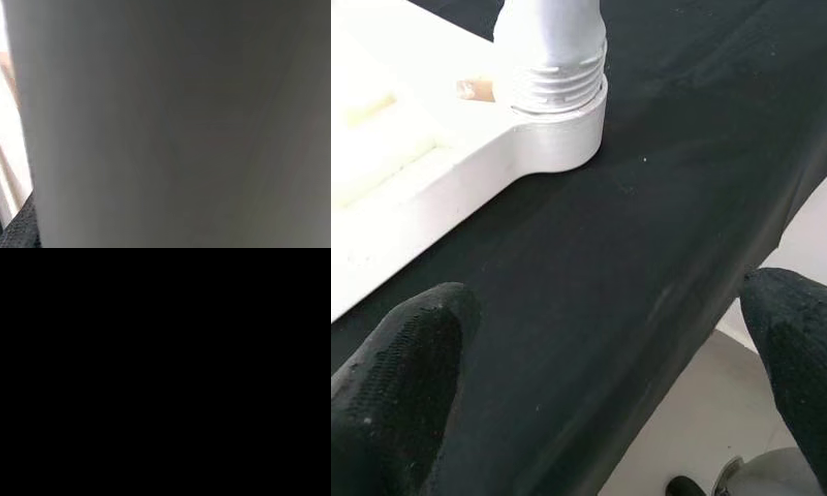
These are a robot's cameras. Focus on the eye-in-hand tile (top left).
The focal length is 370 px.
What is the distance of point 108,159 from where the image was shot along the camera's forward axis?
48 mm

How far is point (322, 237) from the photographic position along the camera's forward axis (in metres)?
0.055

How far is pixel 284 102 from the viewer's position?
0.045 m

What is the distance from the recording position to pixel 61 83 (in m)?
0.047

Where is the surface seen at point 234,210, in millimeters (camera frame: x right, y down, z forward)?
(9, 11, 50)

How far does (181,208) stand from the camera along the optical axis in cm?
5.0

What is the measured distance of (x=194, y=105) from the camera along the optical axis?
4.4cm

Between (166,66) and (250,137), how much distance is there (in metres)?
0.013

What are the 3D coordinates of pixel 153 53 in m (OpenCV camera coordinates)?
(-0.001, -0.008, 0.042)

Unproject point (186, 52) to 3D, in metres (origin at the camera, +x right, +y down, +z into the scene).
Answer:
(0.002, -0.008, 0.042)

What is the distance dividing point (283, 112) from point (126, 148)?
1.9 cm

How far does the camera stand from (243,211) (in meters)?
0.050

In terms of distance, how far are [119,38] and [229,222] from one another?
28 mm

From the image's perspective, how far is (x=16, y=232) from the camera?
0.221ft

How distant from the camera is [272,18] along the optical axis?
41 millimetres
